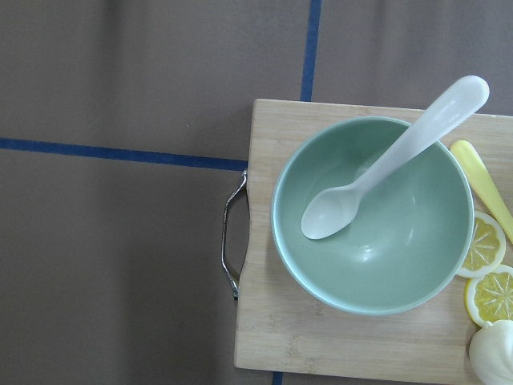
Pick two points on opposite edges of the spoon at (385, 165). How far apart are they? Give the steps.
Actual size ≈ 16.0 cm
Opposite edges: (303, 233), (487, 83)
Apparent size = √((487 − 303)² + (233 − 83)²) = 237 px
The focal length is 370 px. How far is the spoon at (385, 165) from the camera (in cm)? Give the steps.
Depth = focal length × actual size / apparent size = 370 × 16.0 / 237 = 25.0 cm
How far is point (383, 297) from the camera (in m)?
0.263
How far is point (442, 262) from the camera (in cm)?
25.6
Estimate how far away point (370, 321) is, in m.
0.325
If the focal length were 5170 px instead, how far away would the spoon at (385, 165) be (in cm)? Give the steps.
Depth = focal length × actual size / apparent size = 5170 × 16.0 / 237 = 349.0 cm
